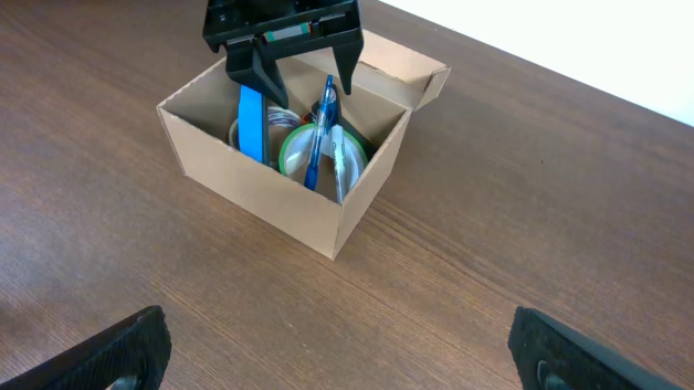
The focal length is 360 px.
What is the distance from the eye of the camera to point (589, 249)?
0.398 metres

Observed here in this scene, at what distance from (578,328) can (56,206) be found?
1.752 ft

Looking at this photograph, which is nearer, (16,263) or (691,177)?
(16,263)

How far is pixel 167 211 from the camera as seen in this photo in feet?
1.213

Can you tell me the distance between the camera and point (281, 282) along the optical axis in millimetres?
342

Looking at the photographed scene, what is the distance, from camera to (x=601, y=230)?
0.415m

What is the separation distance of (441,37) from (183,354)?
58.4 centimetres

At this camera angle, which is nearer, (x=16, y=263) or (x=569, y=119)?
(x=16, y=263)

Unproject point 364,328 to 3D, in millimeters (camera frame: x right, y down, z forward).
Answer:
(15, 121, 326)

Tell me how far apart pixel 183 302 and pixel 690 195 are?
2.003 ft

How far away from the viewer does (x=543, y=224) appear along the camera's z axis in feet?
1.348

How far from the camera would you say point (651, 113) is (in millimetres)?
546

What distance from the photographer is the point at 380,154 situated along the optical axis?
0.314 meters

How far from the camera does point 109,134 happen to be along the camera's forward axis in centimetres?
41.7

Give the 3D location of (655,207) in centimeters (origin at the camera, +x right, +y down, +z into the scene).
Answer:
(38.1, 1.5, 44.3)

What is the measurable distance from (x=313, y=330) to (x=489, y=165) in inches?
11.55

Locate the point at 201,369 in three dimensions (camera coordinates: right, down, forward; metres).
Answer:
(-0.120, 0.145, 0.294)

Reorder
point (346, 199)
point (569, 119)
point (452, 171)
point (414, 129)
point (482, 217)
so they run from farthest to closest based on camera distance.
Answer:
point (569, 119)
point (414, 129)
point (452, 171)
point (482, 217)
point (346, 199)

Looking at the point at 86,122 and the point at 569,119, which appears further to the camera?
the point at 569,119

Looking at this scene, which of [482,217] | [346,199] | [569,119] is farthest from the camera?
[569,119]

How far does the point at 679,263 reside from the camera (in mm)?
401

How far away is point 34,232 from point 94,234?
0.181 ft

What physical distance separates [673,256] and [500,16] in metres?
0.410
